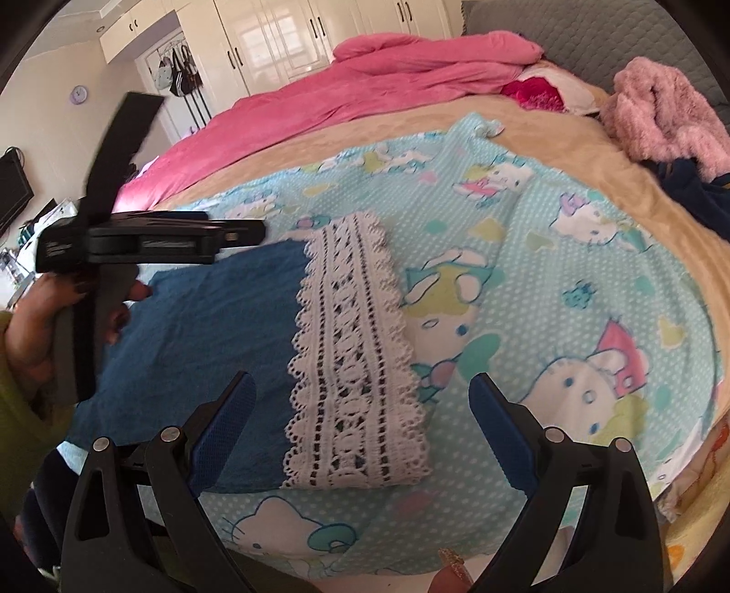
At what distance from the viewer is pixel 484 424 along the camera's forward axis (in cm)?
8.8

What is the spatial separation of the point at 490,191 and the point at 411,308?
0.184 m

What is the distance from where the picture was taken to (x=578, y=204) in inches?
7.89

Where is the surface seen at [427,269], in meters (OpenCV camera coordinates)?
(0.047, -0.023, 0.198)

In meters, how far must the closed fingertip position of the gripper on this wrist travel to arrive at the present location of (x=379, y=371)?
0.010

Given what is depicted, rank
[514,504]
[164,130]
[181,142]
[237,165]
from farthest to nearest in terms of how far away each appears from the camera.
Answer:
1. [164,130]
2. [181,142]
3. [237,165]
4. [514,504]

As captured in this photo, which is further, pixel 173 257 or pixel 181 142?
pixel 181 142

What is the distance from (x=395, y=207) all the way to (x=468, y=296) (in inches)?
5.42

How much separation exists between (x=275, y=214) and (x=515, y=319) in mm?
313

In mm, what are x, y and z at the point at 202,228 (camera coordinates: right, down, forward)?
(-84, -38, 127)

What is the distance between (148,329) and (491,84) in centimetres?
108.9

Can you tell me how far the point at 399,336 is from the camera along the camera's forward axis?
15.3cm

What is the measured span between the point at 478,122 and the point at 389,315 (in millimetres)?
390

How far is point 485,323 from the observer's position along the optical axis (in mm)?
149

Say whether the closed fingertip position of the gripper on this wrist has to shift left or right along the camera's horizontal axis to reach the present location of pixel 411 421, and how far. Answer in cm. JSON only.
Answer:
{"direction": "right", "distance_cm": 2.0}

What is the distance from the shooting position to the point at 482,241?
0.665ft

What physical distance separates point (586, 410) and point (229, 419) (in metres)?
0.168

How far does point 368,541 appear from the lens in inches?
4.00

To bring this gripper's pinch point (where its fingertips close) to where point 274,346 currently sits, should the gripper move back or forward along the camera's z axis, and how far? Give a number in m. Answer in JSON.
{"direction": "forward", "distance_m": 0.049}

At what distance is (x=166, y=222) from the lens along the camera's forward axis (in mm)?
120

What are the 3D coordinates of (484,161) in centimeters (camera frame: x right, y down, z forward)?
(16.0, -18.2, 30.9)

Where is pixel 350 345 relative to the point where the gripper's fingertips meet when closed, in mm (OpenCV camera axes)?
(-8, -11, 24)

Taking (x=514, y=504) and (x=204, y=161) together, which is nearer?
(x=514, y=504)

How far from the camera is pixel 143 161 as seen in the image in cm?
209.8

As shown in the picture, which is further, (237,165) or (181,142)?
(181,142)

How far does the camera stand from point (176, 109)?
7.361 feet

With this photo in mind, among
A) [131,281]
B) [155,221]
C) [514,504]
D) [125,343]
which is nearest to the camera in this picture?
[514,504]
